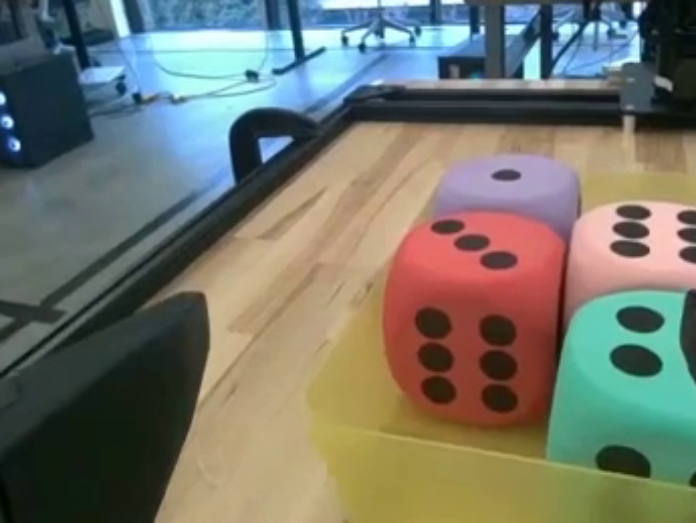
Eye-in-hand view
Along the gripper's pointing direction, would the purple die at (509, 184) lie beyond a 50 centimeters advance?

Nope.

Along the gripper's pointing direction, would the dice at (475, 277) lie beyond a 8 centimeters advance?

Yep.

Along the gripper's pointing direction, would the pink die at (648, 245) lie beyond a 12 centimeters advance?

Yep.

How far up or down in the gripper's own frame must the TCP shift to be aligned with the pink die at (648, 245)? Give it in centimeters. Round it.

The up/down offset of the pink die at (648, 245) from the tool axis, in the gripper frame, is 6 centimeters down.

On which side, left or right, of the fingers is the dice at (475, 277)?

I'd say right.

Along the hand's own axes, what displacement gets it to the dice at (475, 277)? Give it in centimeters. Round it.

The fingertips will meet the dice at (475, 277) after a gripper-frame move of 2 centimeters right, 7 centimeters down and 16 centimeters forward.

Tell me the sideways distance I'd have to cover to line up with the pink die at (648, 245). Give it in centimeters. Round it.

Approximately 10 centimeters right.

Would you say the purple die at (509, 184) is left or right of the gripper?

The purple die at (509, 184)? right.

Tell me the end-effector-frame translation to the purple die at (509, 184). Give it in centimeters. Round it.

It's 5 centimeters right, 6 centimeters down and 26 centimeters forward in the gripper's frame.

